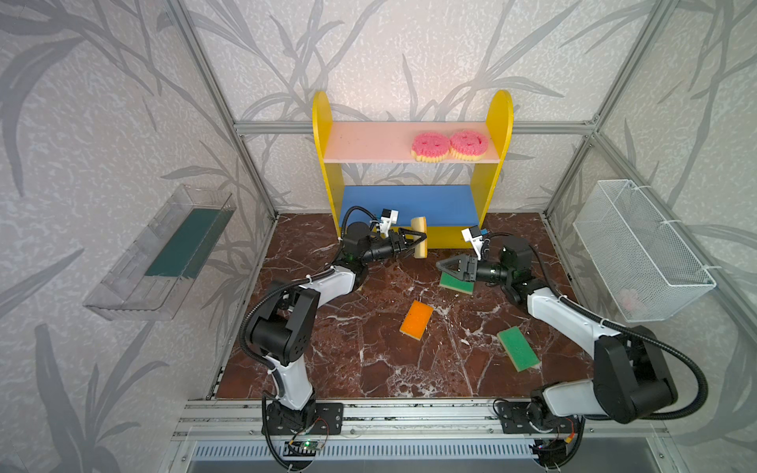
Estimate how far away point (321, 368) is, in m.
0.837
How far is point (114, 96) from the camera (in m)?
0.583
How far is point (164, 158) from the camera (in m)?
0.710
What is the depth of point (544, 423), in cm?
67.8
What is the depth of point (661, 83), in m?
0.757
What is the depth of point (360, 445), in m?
0.717
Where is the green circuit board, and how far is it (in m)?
(312, 445), 0.715 m
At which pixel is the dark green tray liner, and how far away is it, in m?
(196, 238), 0.661 m
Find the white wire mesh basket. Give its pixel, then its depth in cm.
(654, 275), 62.5 cm
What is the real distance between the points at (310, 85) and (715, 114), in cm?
100.5
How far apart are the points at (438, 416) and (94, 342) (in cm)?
76.5
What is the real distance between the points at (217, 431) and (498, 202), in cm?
122.3
